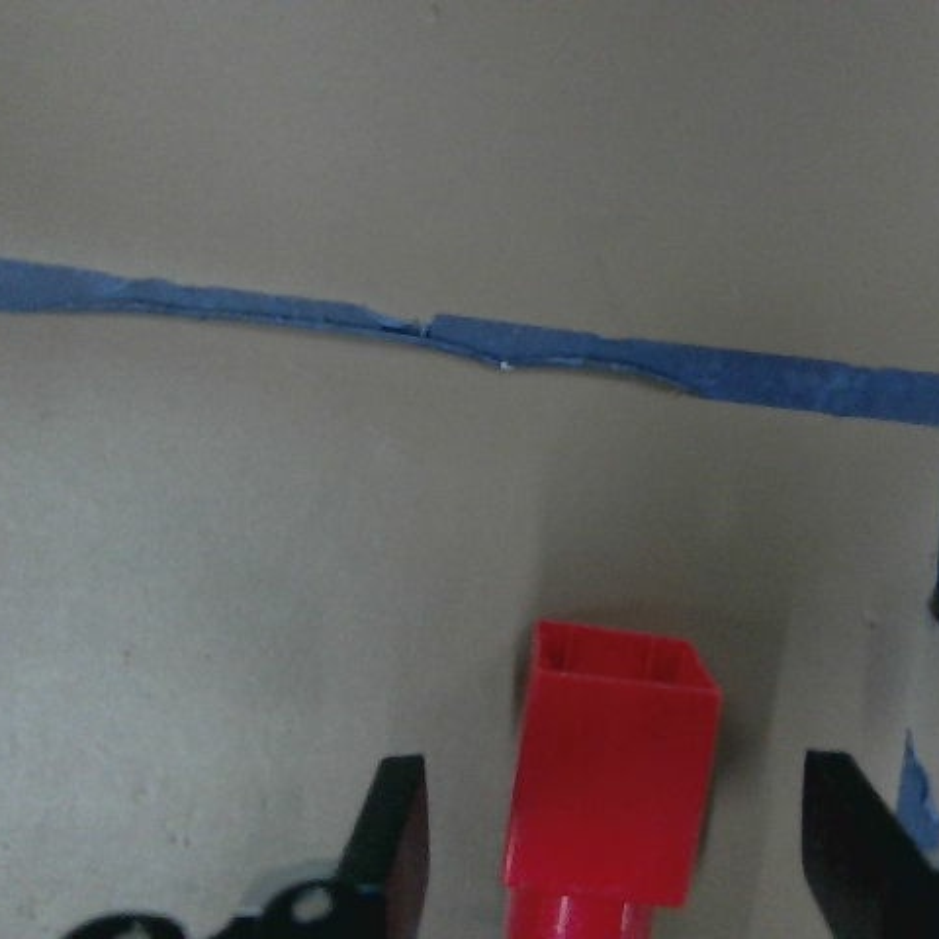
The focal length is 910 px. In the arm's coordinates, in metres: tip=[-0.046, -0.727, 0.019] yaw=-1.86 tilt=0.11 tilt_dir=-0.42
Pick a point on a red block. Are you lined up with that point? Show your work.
Red block: at (615, 785)
Where the gripper would land: (612, 797)
Offset right in the image ≈ 0.000 m
Offset up in the image ≈ 0.006 m
Image right, in the arm's axes = (cos(yaw), sin(yaw)) = (cos(-1.86), sin(-1.86)) = (-0.285, -0.958)
Image up, in the arm's axes = (-sin(yaw), cos(yaw)) = (0.958, -0.285)
Move = offset right × image right + offset up × image up = 0.000 × (-0.285, -0.958) + 0.006 × (0.958, -0.285) = (0.006, -0.002) m
Target = tip + move = (-0.046, -0.727) + (0.006, -0.002) = (-0.040, -0.729) m
Distance to move = √(0.006² + (-0.002)²) = 0.006 m
Lined up (within 0.02 m)? 0.006 < 0.02, so yes
